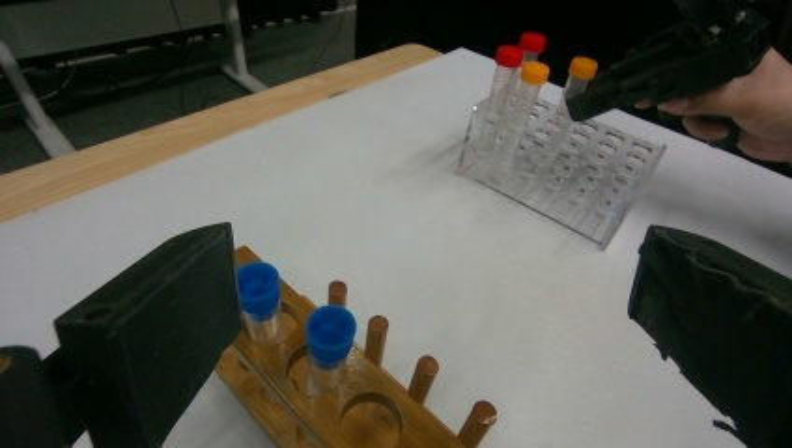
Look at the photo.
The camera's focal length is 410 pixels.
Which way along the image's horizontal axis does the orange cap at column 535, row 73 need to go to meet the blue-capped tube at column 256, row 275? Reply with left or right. left
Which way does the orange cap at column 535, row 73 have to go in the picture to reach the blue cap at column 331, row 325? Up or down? down
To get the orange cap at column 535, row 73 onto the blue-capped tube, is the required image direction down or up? down
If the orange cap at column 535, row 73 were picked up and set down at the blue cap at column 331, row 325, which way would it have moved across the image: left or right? left
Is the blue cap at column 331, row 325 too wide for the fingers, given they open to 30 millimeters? Nope.
